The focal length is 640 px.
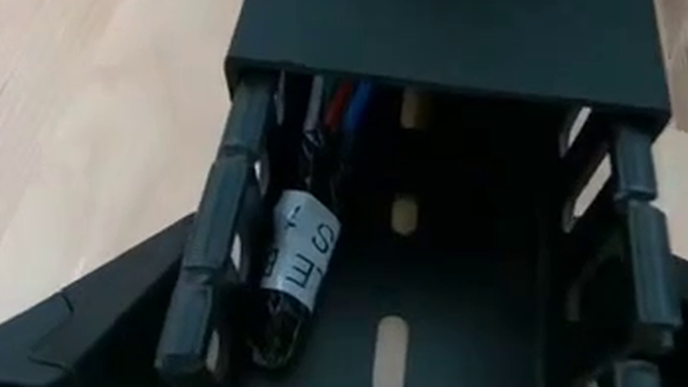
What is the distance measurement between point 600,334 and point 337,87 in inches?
1.97

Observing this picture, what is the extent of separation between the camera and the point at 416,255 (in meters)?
0.106

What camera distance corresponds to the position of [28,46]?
0.133 m

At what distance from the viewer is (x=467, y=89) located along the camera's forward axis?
75 mm

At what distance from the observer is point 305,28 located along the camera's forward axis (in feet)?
0.258

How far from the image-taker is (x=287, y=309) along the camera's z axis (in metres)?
0.090

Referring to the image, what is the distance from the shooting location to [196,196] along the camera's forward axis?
0.116 m

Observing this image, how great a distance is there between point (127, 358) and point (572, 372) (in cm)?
5.6

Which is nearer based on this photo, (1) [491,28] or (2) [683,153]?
(1) [491,28]

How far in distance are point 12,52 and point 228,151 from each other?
0.084 meters

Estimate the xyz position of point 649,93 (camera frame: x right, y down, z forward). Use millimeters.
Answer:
(36, -12, 74)

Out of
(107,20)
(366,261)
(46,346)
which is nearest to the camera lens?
(46,346)

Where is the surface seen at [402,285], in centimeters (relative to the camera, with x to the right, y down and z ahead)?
(0.9, 1.5, 10.4)

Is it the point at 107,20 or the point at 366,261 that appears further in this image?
the point at 107,20

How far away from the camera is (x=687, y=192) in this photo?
0.118 meters

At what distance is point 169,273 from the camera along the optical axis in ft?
0.267

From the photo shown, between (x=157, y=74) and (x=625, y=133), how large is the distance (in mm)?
92

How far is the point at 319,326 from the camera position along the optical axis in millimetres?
102

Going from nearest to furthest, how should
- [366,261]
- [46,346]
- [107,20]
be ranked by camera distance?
[46,346] < [366,261] < [107,20]

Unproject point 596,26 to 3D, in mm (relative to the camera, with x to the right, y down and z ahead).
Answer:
(31, -21, 78)

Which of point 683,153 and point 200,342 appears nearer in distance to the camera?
point 200,342

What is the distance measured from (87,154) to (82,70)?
2.1 centimetres
